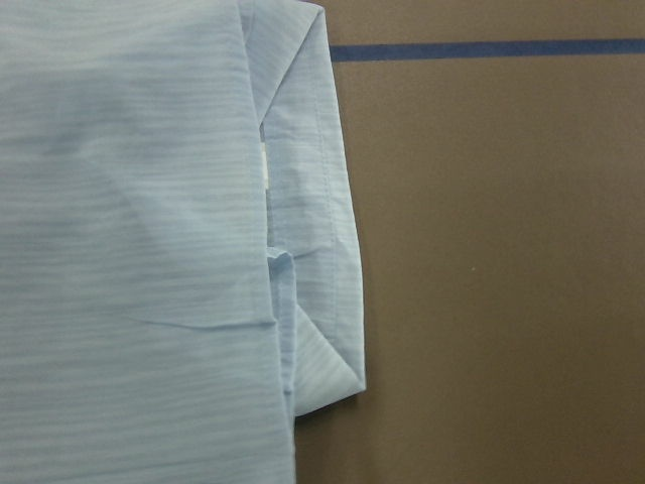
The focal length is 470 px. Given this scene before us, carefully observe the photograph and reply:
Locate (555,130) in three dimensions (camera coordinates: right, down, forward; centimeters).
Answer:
(13.0, -6.2, 26.1)

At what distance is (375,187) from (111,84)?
0.138 meters

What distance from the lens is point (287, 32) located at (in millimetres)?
250

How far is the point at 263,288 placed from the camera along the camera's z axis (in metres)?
0.213

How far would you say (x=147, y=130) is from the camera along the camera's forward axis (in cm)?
22.6

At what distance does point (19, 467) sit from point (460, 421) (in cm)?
19.0

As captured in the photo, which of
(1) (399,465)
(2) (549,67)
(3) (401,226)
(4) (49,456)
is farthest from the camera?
(2) (549,67)

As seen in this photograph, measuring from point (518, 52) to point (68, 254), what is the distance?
26.2cm

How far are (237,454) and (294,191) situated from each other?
123 millimetres

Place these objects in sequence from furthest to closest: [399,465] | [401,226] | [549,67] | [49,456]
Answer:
[549,67], [401,226], [399,465], [49,456]

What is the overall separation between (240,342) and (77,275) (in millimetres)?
78

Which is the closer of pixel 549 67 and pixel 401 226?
pixel 401 226

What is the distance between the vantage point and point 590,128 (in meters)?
0.265

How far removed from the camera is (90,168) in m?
0.218

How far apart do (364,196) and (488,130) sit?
81 mm

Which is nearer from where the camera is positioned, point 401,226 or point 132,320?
point 132,320

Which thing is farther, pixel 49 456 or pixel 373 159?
pixel 373 159

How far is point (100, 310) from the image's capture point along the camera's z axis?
0.674 ft

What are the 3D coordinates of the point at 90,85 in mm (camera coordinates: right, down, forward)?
(-113, -75, 224)

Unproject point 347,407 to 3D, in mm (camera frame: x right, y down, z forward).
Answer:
(11, 77, 215)

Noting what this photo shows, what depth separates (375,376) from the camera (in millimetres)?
219

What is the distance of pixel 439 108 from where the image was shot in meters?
0.254

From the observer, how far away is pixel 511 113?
260 mm
